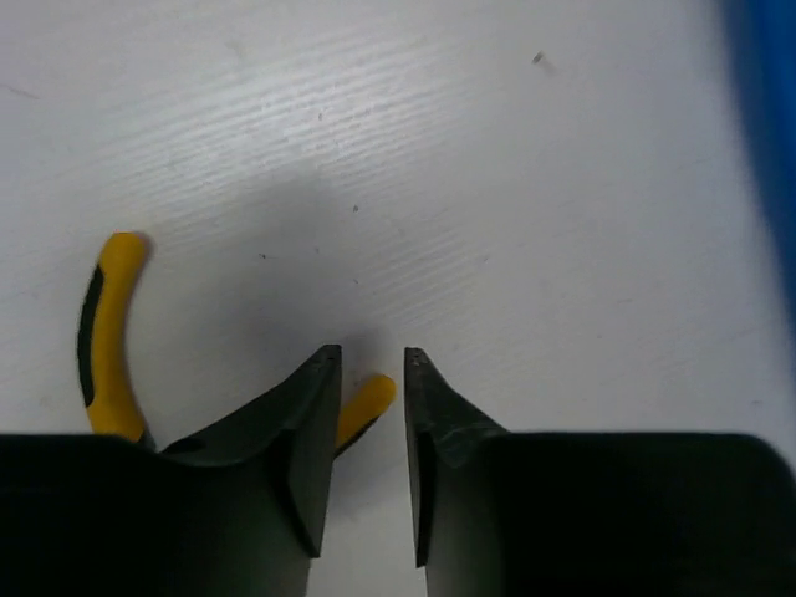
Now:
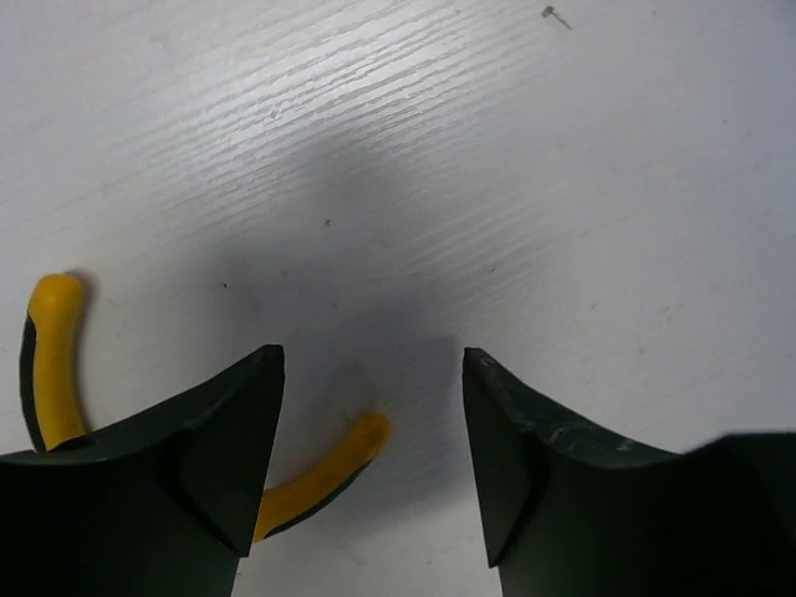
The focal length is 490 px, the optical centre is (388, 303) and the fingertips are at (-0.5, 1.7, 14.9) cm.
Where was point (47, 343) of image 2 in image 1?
[112, 293]
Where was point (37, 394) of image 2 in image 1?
[96, 336]
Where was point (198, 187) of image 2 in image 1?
[251, 170]
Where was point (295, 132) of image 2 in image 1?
[336, 132]
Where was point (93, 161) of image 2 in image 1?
[165, 140]
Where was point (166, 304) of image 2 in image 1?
[211, 267]
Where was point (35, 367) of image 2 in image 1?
[98, 312]
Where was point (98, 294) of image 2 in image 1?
[154, 253]
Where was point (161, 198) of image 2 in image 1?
[218, 176]
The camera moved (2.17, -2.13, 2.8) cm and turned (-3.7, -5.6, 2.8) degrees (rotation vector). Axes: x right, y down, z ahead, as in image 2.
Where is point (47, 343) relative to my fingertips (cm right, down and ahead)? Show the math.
In image 1: (112, 293)
Lens distortion: small
With the camera's turn undone = (112, 293) rotated by (3.7, 5.6, -2.8) degrees = (170, 274)
Shift in x = 170 − 47 = 123 px
Pixels from centre = 170 − 388 = -218 px
Depth = (focal length × move right − pixels from centre × move ahead) ÷ shift = (490 × 2.17 − (-218) × 2.8) ÷ 123 = (1063.3 − (-610.4)) ÷ 123 = 1673.7 ÷ 123 = 13.6 cm
Right of the camera = (x − centre x) × depth ÷ focal length = (47 − 388) × 13.6 ÷ 490 = -9.5 cm
Down from the camera = (y − centre y) × depth ÷ focal length = (343 − 303) × 13.6 ÷ 490 = 1.1 cm
Offset = (right, down, depth) − fingertips = (-9.5, 1.1, 13.6) − (-0.5, 1.7, 14.9) = (-9.0, -0.6, -1.3) cm
Between the fingers? no
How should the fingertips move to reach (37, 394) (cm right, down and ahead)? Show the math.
In image 1: (96, 336)
Lens distortion: small
With the camera's turn undone = (96, 336) rotated by (3.7, 5.6, -2.8) degrees = (159, 316)
Shift in x = 159 − 37 = 122 px
Pixels from centre = 159 − 388 = -229 px
Depth = (focal length × move right − pixels from centre × move ahead) ÷ shift = (490 × 2.17 − (-229) × 2.8) ÷ 122 = (1063.3 − (-641.2)) ÷ 122 = 1704.5 ÷ 122 = 14.0 cm
Right of the camera = (x − centre x) × depth ÷ focal length = (37 − 388) × 14.0 ÷ 490 = -10.0 cm
Down from the camera = (y − centre y) × depth ÷ focal length = (394 − 303) × 14.0 ÷ 490 = 2.6 cm
Offset = (right, down, depth) − fingertips = (-10.0, 2.6, 14.0) − (-0.5, 1.7, 14.9) = (-9.5, 0.9, -0.9) cm
Between the fingers? no
